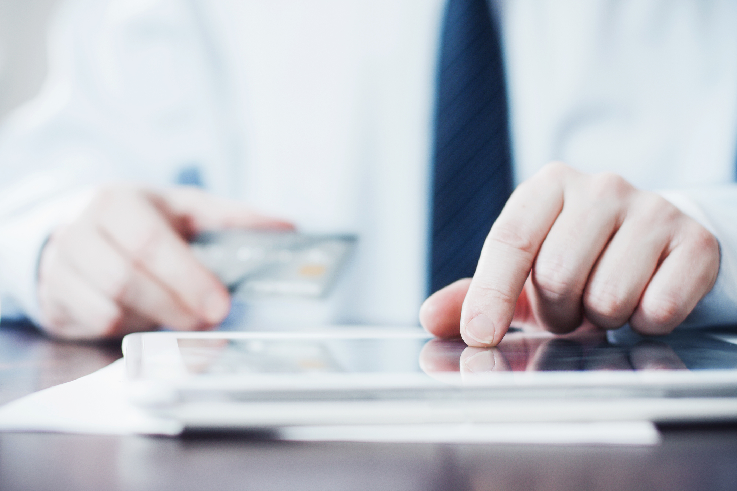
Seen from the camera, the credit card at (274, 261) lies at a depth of 25 cm.
